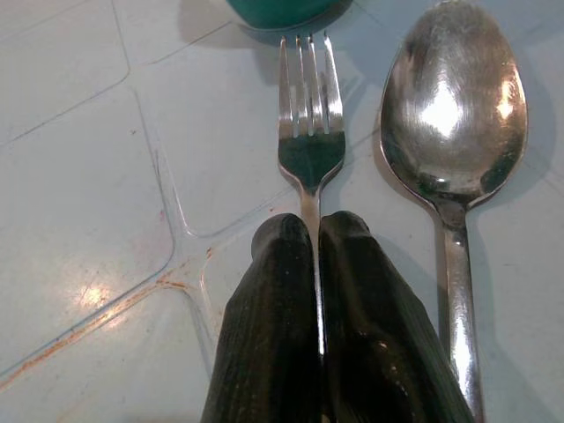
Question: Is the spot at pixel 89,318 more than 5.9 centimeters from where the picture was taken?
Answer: Yes.

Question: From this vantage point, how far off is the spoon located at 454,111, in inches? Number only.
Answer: 4.1

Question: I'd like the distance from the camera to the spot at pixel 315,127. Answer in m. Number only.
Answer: 0.124

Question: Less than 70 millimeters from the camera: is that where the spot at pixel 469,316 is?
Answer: No.

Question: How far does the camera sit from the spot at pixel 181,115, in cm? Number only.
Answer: 14.7

